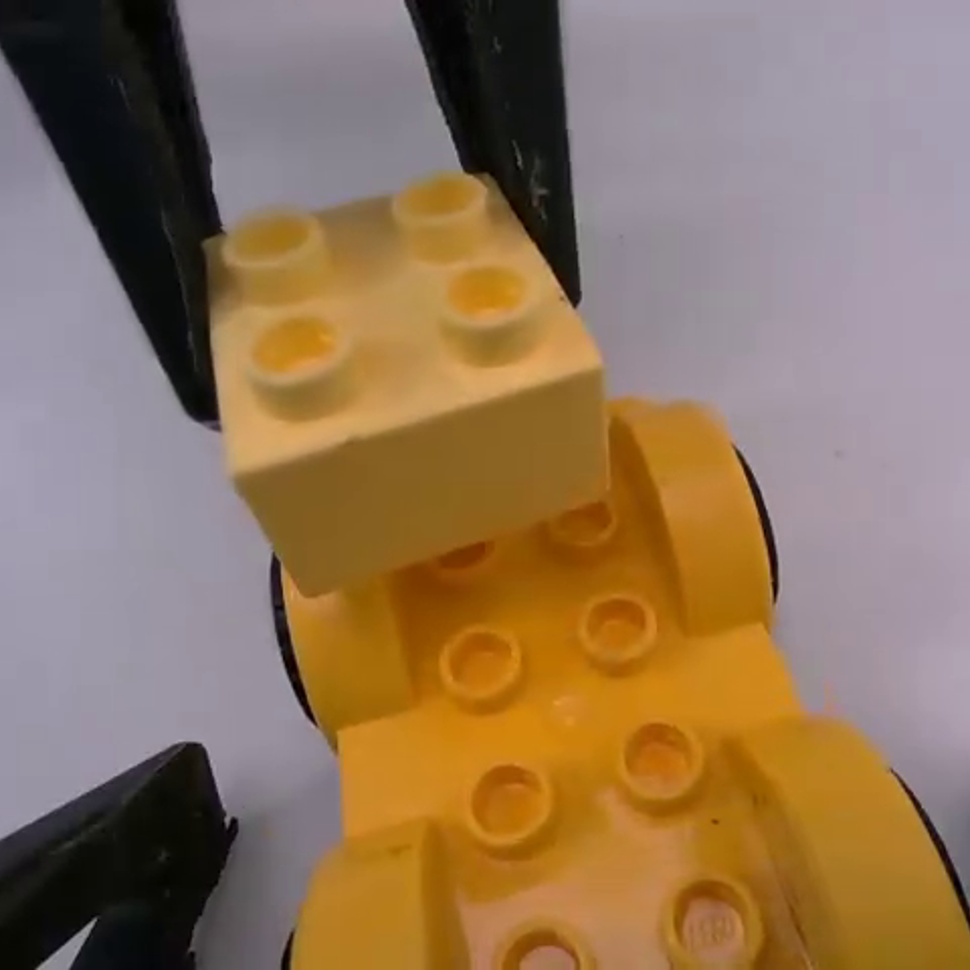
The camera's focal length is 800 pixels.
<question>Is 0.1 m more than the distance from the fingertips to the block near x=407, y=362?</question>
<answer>Yes</answer>
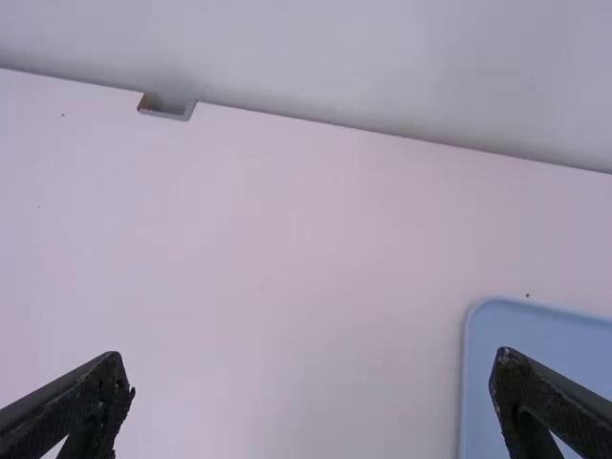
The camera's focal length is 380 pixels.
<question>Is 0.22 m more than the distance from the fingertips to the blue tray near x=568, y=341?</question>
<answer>No</answer>
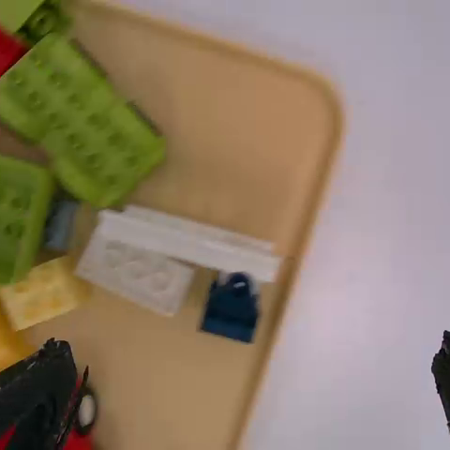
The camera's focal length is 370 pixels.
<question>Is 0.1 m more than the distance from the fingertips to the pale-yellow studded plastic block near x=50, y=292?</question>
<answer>No</answer>
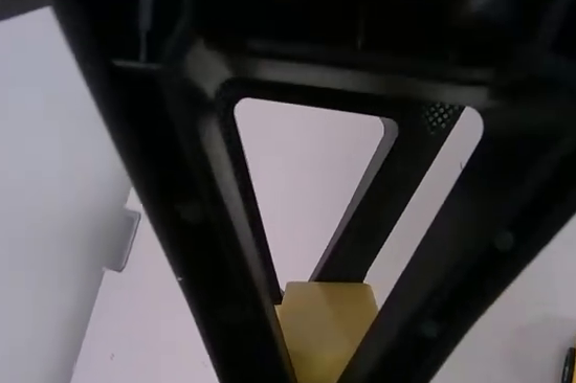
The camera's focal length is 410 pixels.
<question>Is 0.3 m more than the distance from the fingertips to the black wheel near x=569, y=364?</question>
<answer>Yes</answer>
